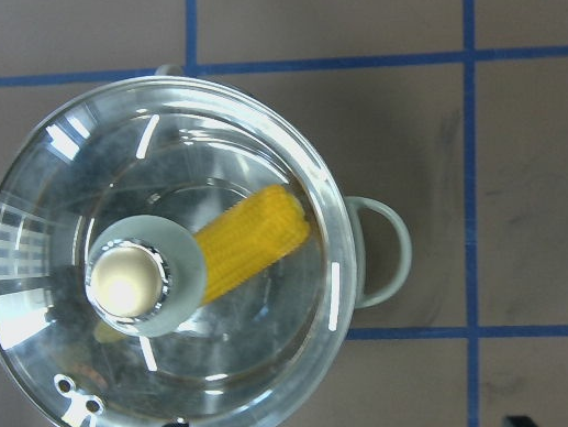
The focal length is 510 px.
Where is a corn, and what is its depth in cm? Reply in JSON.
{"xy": [264, 228], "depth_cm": 35.1}
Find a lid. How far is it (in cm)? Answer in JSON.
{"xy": [171, 149], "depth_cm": 38.7}
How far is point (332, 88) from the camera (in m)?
0.442
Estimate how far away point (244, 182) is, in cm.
39.4
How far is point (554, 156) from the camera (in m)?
0.430
